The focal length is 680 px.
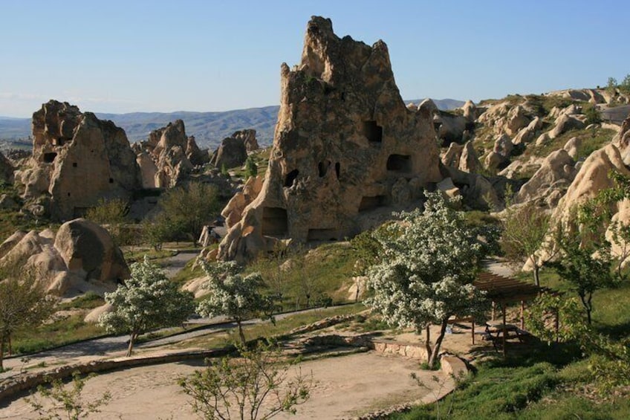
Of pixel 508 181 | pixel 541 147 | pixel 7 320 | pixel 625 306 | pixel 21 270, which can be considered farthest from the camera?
pixel 541 147

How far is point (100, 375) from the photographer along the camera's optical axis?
71.7 feet

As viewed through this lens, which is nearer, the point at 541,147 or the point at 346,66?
the point at 346,66

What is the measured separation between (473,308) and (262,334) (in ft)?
35.3

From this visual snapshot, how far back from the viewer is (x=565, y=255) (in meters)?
23.4

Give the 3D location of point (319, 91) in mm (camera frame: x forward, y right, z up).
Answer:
(46781, 280, 8099)

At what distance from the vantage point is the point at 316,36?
48.5m

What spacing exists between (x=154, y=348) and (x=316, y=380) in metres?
10.1

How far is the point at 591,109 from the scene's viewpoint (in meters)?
79.9

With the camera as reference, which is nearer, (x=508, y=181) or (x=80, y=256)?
(x=80, y=256)

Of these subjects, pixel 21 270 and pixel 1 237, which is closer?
pixel 21 270

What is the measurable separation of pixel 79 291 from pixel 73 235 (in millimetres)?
3836

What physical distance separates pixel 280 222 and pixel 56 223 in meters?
28.2

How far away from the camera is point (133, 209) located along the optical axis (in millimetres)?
71938

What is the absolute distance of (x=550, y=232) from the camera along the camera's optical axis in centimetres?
2702

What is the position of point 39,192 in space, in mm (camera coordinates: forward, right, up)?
(67438, -27206, 1689)

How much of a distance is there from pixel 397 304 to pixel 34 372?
11492 mm

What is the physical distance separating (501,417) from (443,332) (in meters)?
5.35

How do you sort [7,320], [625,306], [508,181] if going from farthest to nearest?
[508,181]
[7,320]
[625,306]

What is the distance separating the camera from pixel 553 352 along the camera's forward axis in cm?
1952

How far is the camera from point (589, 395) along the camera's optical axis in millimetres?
16000

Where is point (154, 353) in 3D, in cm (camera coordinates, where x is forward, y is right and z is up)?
(2419, -570, -508)

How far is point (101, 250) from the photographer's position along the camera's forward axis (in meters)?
42.5
